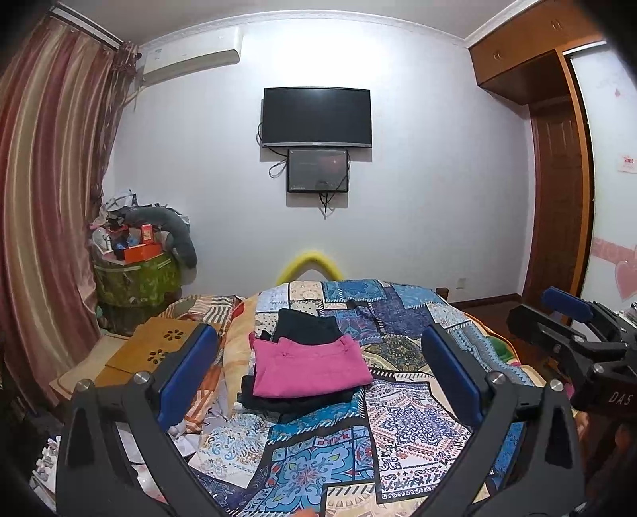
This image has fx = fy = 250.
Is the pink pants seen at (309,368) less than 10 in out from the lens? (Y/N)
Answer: N
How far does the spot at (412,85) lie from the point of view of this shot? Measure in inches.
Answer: 56.9
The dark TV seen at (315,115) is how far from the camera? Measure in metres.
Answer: 1.420
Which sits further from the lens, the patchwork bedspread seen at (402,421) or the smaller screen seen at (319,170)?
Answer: smaller screen
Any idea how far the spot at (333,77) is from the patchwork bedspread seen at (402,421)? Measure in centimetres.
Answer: 190.8
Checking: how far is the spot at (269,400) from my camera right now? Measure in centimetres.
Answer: 45.0
